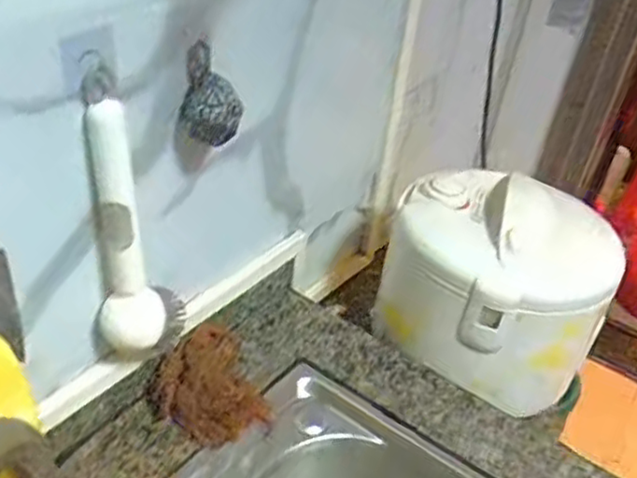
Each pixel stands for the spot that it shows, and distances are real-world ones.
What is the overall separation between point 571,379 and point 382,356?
294mm

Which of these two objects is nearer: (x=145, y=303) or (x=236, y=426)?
(x=145, y=303)

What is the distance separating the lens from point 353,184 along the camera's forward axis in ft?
3.52

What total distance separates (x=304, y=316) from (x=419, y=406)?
7.19 inches

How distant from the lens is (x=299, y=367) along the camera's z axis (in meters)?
0.78

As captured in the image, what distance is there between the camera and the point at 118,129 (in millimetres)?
514

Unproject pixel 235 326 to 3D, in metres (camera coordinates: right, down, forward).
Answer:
(-0.095, 0.101, 0.781)

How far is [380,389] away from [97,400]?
0.30m

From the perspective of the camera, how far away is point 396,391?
2.514ft

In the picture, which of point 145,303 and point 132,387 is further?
point 132,387

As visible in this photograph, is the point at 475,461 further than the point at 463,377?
No

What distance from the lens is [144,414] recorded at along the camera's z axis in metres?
0.69

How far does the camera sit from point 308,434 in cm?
73.6

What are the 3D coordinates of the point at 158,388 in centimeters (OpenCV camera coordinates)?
(-16.5, 15.4, 69.6)

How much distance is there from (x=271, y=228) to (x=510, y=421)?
1.192 ft

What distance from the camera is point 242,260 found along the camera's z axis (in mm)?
894

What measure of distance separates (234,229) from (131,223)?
0.31 m

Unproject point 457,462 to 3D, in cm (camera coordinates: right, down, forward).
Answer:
(14.3, 23.1, 70.0)

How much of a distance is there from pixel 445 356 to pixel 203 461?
0.44 m

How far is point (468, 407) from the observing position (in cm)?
76.1

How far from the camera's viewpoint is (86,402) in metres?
0.65

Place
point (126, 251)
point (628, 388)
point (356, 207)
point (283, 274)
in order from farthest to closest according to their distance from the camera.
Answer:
point (628, 388), point (356, 207), point (283, 274), point (126, 251)

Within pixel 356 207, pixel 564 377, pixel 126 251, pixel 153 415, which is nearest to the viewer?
pixel 126 251
